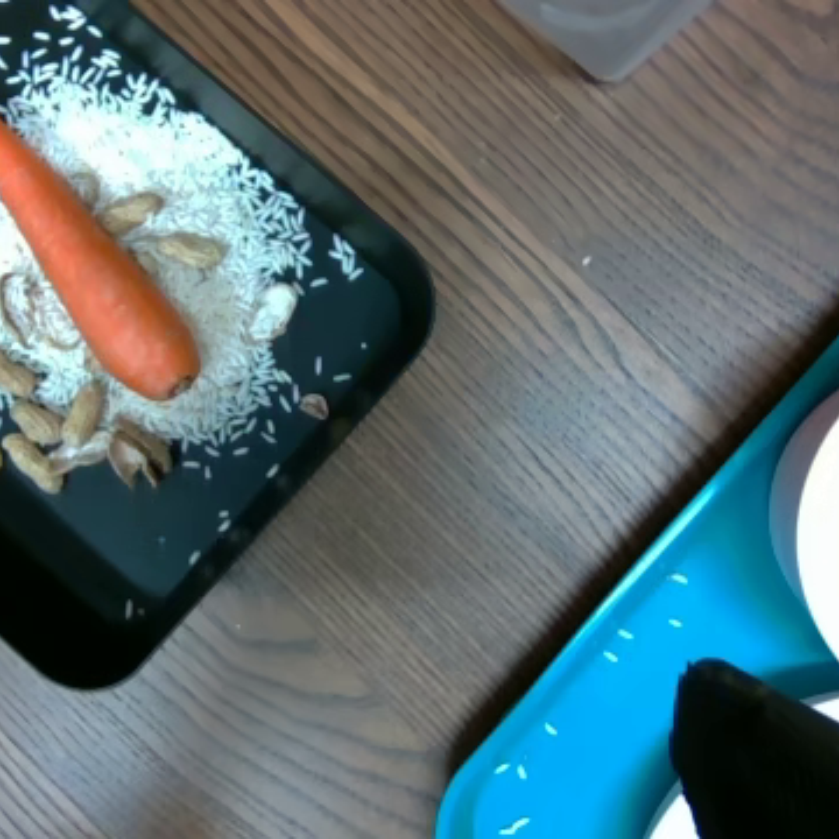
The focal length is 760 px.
Does hugging the right side of the frame give less or more clearance from the teal tray at pixel (565, 777) than hugging the left side? Less
Would pushing the carrot at pixel (136, 334) toward the gripper mean moving it rightward in the camera's view? Yes
